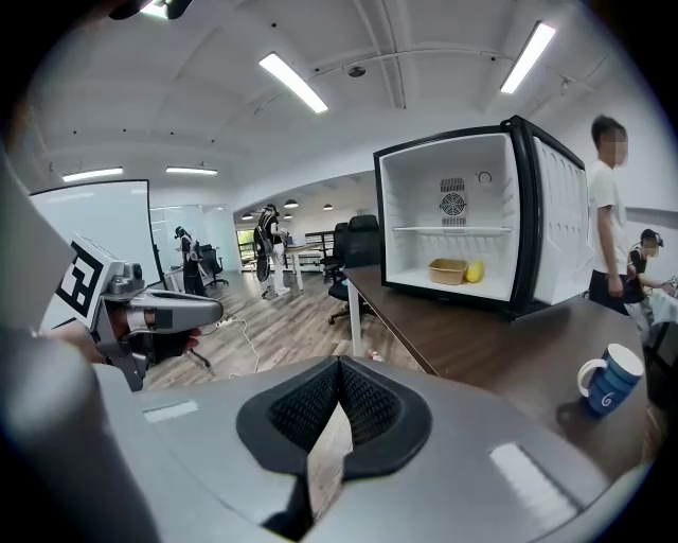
- depth offset the point at <424, 211> relative to the point at <392, 329>: 0.20 m
- closest to lens, the point at <319, 196> or the point at <295, 347>: the point at <295, 347>
- foreground pick, the point at <463, 146> vs the point at <280, 314>: the point at <463, 146>
- the point at <200, 255> camera range: 2.96 m
- the point at <280, 314> distance from the point at <295, 347>: 0.79 m
- distance between the point at <392, 329> and the point at <424, 211>: 0.49 m
